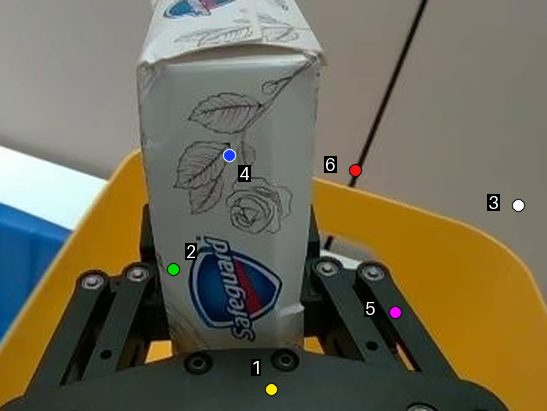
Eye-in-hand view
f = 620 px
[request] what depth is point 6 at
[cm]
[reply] Around 45 cm.
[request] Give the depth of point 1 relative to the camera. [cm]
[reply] Somewhere near 12 cm.
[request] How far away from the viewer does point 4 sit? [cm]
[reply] It's 12 cm away.
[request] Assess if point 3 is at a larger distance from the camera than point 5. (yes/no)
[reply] yes
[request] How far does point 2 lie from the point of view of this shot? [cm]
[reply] Looks like 14 cm.
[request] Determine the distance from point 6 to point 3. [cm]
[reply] About 12 cm, straight-line.
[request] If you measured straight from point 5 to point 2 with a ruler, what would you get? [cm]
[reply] It's about 5 cm.
